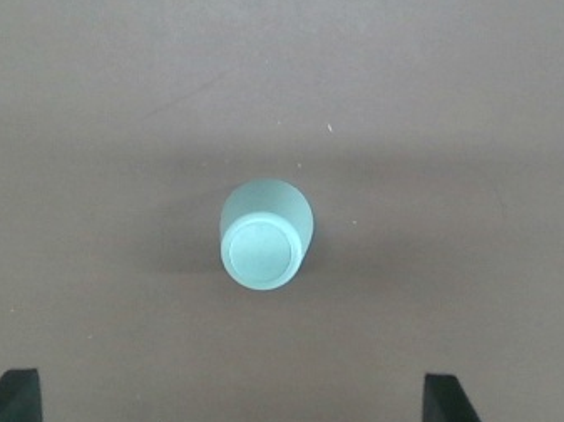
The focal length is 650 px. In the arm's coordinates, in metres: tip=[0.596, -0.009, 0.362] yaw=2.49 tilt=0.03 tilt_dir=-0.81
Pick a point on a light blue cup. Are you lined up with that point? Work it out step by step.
Light blue cup: pixel (268, 225)
Where the gripper would land: (278, 177)
Gap right in the image ≈ -0.004 m
Gap up in the image ≈ -0.021 m
Image right, in the arm's axes = (cos(yaw), sin(yaw)) = (cos(2.49), sin(2.49)) = (-0.795, 0.606)
Image up, in the arm's axes = (-sin(yaw), cos(yaw)) = (-0.606, -0.795)
Move = gap right * image right + gap up * image up = -0.004 * (-0.795, 0.606) + (-0.021) * (-0.606, -0.795) = (0.016, 0.014) m
Goal = tip + move = (0.596, -0.009) + (0.016, 0.014) = (0.612, 0.005) m
Length of the move = sqrt(0.016^2 + 0.014^2) = 0.021 m
Lined up (within 0.02 m)? 0.021 >= 0.02, so no
